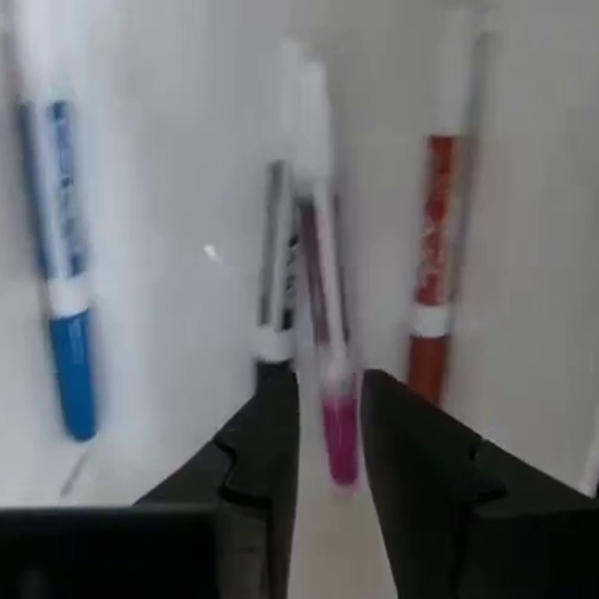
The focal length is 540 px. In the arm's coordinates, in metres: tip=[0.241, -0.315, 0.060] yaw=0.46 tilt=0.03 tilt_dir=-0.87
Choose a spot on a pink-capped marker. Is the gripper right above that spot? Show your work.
Pink-capped marker: at (326, 335)
Going straight down, the gripper lands at: (315, 296)
Offset right in the picture ≈ 0.004 m
Offset up in the picture ≈ -0.012 m
Picture right, in the arm's axes = (cos(yaw), sin(yaw)) = (cos(0.46), sin(0.46)) = (0.896, 0.444)
Picture up, in the arm's axes = (-sin(yaw), cos(yaw)) = (-0.444, 0.896)
Move = offset right · picture right + offset up · picture up = 0.004 · (0.896, 0.444) + (-0.012) · (-0.444, 0.896) = (0.009, -0.009) m
New position = tip + move = (0.241, -0.315) + (0.009, -0.009) = (0.250, -0.324) m
Length of the move = √(0.009² + (-0.009)²) = 0.013 m
Lined up (within 0.02 m)? 0.013 < 0.02, so yes
